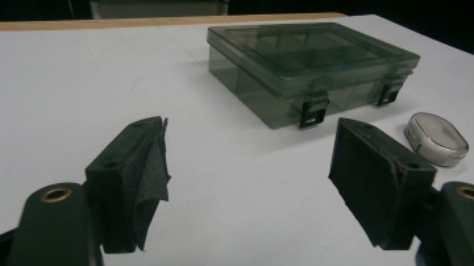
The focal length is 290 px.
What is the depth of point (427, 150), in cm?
24.7
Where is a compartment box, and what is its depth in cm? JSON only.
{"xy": [312, 71], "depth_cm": 24.1}
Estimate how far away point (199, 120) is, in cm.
25.2
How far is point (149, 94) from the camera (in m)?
0.273
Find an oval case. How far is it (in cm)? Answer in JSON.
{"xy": [437, 138], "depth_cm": 24.9}
